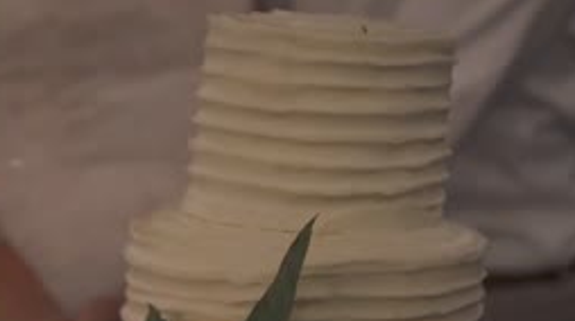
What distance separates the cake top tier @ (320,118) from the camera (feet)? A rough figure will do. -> It's about 5 ft away.
